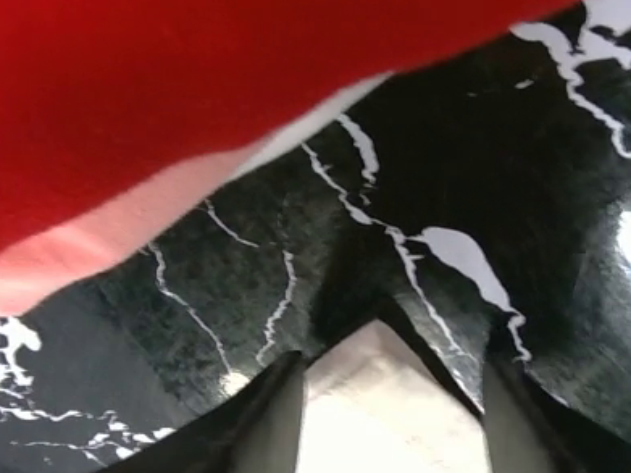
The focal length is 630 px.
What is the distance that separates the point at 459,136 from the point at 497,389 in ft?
0.171

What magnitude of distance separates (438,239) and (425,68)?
36 mm

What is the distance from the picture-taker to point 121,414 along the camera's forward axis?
0.185 metres

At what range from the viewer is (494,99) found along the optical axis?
125mm

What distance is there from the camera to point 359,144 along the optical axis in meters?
0.137

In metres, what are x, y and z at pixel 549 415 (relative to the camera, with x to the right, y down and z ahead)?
(0.038, 0.029, 0.096)

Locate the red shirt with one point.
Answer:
(279, 37)

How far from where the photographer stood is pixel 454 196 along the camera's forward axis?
0.441ft

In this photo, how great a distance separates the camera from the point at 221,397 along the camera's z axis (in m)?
0.172

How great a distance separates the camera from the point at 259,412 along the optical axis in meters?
0.104

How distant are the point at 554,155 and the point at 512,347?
0.151 ft

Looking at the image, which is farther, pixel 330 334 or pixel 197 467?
pixel 330 334

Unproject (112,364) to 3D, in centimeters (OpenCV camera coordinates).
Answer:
(-5.5, 3.5, 17.9)

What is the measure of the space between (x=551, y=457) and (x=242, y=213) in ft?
0.303

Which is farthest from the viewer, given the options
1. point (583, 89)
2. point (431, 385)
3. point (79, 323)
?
point (79, 323)

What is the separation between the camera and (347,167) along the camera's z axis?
5.48 inches

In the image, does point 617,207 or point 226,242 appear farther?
point 226,242

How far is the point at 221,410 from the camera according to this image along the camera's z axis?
106 mm
